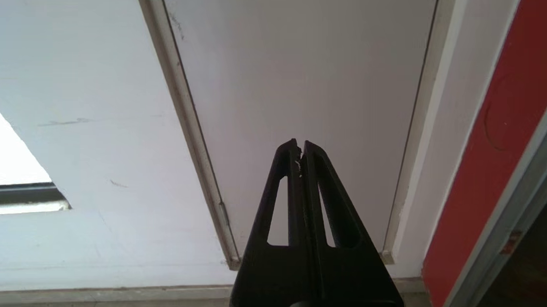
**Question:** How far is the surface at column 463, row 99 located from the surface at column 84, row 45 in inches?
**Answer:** 30.4 inches.

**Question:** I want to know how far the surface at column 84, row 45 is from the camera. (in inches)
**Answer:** 24.5 inches.

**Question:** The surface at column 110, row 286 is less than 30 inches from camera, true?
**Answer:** Nope.

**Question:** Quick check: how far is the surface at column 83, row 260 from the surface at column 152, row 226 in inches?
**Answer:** 14.8 inches.

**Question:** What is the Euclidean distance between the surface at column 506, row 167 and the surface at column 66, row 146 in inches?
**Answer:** 38.4 inches.

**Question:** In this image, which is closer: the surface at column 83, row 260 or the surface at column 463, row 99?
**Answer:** The surface at column 463, row 99.

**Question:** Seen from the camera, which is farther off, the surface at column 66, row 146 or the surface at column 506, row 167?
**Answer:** The surface at column 66, row 146.

